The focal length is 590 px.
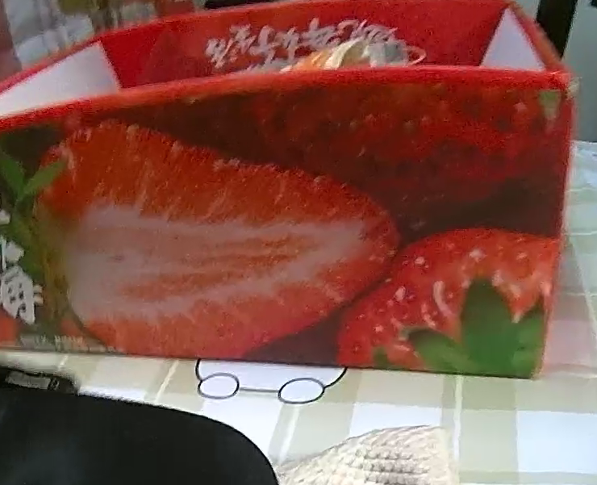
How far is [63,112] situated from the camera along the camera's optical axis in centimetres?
22.3

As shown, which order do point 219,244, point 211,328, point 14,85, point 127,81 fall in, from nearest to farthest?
1. point 219,244
2. point 211,328
3. point 14,85
4. point 127,81

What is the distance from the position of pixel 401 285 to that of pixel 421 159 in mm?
53

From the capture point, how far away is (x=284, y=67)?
42.2 cm

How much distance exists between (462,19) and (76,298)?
0.969 ft

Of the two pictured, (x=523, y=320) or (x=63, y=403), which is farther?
(x=523, y=320)

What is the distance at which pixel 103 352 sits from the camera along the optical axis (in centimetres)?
29.0

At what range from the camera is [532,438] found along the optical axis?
0.685 feet

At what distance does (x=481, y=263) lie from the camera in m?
0.215

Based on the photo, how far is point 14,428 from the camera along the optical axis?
176 millimetres

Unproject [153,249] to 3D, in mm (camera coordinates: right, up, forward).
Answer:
(-60, -2, 247)

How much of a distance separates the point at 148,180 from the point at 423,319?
0.397 ft

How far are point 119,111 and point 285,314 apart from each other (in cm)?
10.6

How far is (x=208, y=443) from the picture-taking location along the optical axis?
171 millimetres

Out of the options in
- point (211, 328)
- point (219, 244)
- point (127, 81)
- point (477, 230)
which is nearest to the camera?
point (477, 230)

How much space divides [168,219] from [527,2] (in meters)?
1.166

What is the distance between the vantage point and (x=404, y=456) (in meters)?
0.168

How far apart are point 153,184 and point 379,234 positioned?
0.088 metres

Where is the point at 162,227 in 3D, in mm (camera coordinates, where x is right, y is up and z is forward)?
(-55, 7, 241)

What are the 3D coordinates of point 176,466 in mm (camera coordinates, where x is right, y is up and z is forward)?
(-36, -63, 163)

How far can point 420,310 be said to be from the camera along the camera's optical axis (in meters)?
0.232

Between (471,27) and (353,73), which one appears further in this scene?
(471,27)

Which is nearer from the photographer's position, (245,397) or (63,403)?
(63,403)
